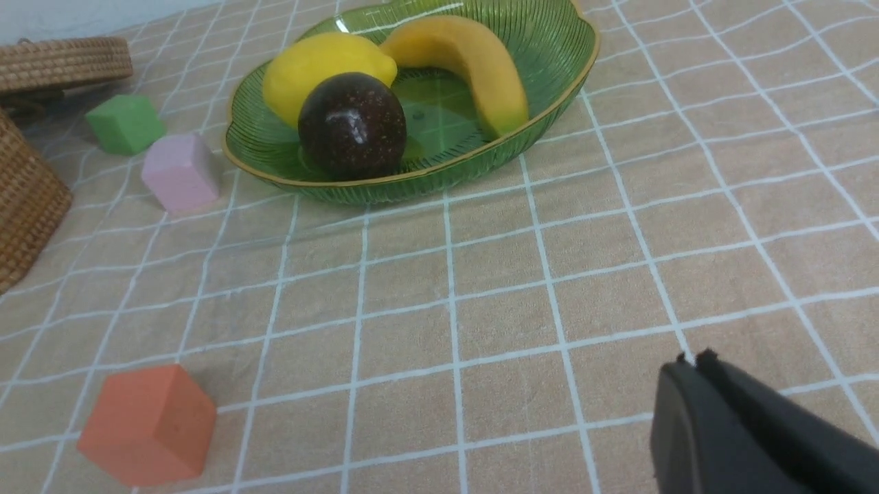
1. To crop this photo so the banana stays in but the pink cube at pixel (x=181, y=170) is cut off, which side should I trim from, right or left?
left
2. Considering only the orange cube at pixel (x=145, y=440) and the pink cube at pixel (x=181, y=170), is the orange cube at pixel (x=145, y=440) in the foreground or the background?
the foreground
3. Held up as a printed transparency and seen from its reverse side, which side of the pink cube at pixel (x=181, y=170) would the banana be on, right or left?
left
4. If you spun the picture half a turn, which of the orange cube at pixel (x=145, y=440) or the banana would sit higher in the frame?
the orange cube
